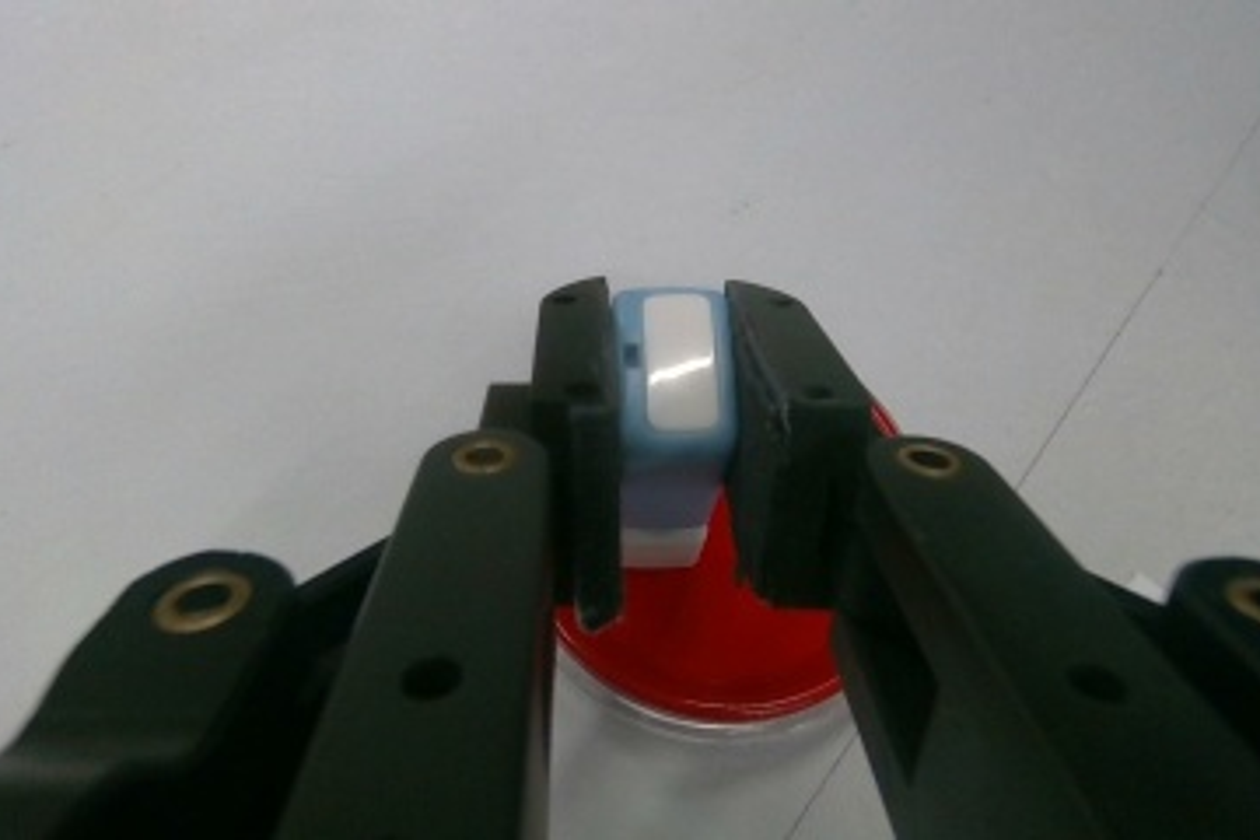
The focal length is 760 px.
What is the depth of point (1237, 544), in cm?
15.4
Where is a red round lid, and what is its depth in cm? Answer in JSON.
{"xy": [712, 656], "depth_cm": 12.6}
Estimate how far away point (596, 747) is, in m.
0.131
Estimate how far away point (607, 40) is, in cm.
20.5
